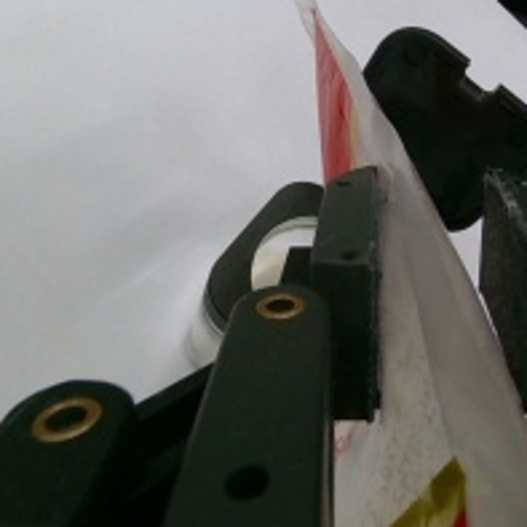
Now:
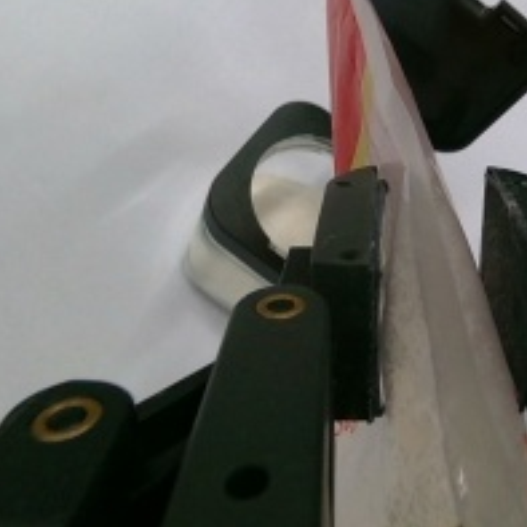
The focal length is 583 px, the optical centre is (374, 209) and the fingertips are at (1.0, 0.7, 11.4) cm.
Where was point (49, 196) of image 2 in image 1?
[54, 276]
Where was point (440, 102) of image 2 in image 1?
[441, 183]
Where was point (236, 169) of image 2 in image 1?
[237, 254]
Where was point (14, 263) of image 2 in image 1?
[17, 344]
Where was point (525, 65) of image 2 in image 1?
[525, 148]
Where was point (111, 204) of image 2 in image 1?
[114, 285]
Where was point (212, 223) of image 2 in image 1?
[212, 309]
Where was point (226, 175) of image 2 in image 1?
[226, 259]
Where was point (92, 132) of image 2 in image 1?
[98, 210]
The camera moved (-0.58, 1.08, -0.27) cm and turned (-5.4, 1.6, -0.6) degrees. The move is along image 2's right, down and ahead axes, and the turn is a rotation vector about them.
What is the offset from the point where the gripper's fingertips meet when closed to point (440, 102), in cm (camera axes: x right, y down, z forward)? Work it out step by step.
Same point in image 1: (441, 183)
Lens distortion: small
With the camera's turn undone = (441, 183) rotated by (5.4, -1.6, 0.6) degrees = (426, 128)
Parallax in y = 128 - 102 = 26 px
Pixels from centre = 128 - 209 = -81 px
Depth = (focal length × move down - pixels from centre × move ahead) / parallax = (583 × 1.08 - (-81) × (-0.27)) / 26 = (629.64 - 21.87) / 26 = 607.77 / 26 = 23.4 cm
Right of the camera = (x - centre x) × depth / focal length = (440 - 374) × 23.4 / 583 = 2.6 cm
Down from the camera = (y - centre y) × depth / focal length = (102 - 209) × 23.4 / 583 = -4.3 cm
Offset = (right, down, depth) - fingertips = (2.6, -4.3, 23.4) - (1.0, 0.7, 11.4) = (1.6, -5.0, 12.0) cm
Between the fingers? no
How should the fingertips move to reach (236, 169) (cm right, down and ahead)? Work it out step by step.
Same point in image 1: (237, 254)
Lens distortion: small
With the camera's turn undone = (237, 254) rotated by (5.4, -1.6, 0.6) degrees = (220, 198)
Parallax in y = 198 - 169 = 29 px
Pixels from centre = 198 - 209 = -11 px
Depth = (focal length × move down - pixels from centre × move ahead) / parallax = (583 × 1.08 - (-11) × (-0.27)) / 29 = (629.64 - 2.97) / 29 = 626.67 / 29 = 21.6 cm
Right of the camera = (x - centre x) × depth / focal length = (236 - 374) × 21.6 / 583 = -5.1 cm
Down from the camera = (y - centre y) × depth / focal length = (169 - 209) × 21.6 / 583 = -1.5 cm
Offset = (right, down, depth) - fingertips = (-5.1, -1.5, 21.6) - (1.0, 0.7, 11.4) = (-6.1, -2.2, 10.2) cm
Between the fingers? no
